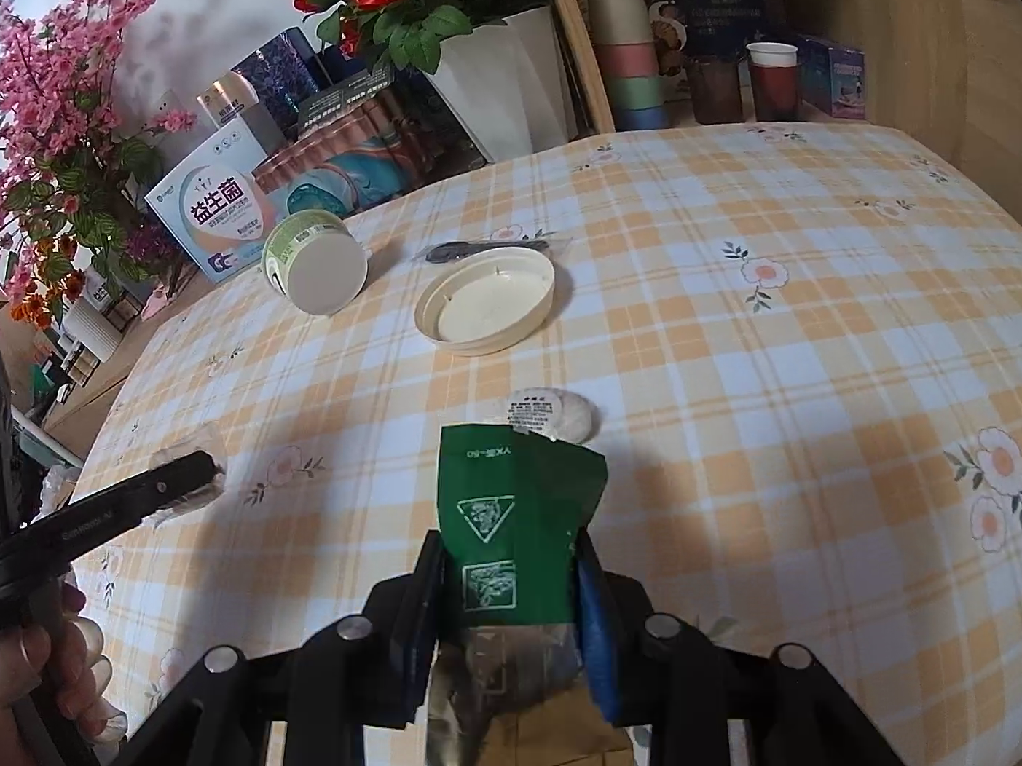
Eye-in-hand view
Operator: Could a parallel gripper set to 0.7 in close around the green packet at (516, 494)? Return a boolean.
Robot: False
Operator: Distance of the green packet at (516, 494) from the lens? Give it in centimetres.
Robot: 11.5 cm
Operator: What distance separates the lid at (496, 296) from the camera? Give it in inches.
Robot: 11.2 in
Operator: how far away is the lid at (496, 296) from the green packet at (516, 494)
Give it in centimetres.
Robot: 19.9 cm
